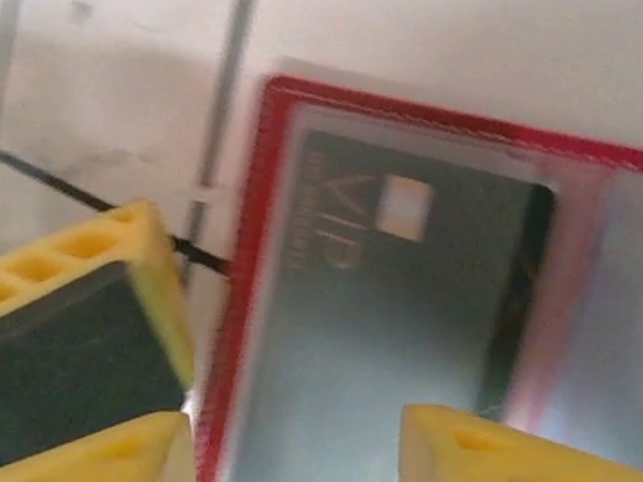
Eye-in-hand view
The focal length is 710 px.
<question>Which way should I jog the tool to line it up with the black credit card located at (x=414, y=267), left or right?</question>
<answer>right</answer>
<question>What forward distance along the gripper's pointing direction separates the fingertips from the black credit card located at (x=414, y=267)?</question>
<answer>about 4.8 centimetres</answer>
